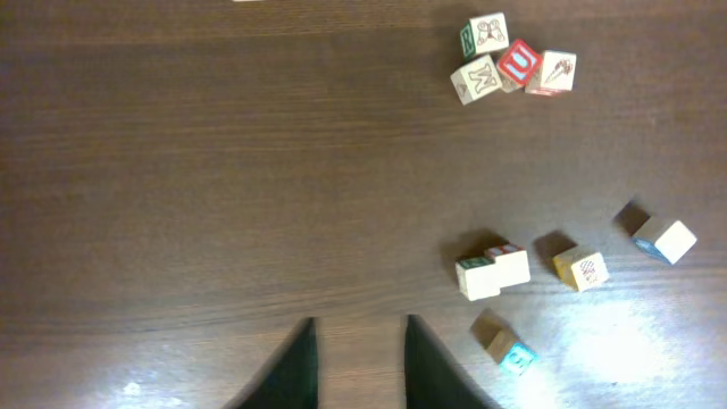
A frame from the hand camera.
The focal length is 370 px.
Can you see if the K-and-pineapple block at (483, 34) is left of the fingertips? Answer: No
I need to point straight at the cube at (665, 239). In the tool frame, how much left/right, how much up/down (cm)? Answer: 28.5 centimetres to the right, 10.9 centimetres down
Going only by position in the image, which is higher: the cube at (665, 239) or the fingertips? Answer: The cube at (665, 239)
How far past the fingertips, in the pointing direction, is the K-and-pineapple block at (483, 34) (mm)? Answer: Around 279 millimetres
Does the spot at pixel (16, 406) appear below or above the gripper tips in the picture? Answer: Below
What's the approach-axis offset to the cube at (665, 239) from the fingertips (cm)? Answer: Around 22.6 centimetres
